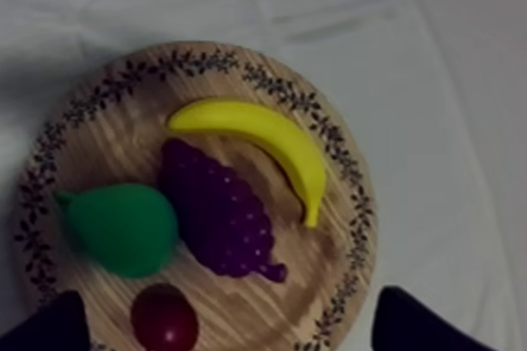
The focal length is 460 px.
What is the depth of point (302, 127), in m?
0.344
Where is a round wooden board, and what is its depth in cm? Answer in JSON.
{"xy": [273, 325], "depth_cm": 33.0}
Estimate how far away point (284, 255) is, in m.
0.334
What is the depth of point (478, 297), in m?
0.409
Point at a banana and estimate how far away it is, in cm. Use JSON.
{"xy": [217, 115], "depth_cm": 30.5}
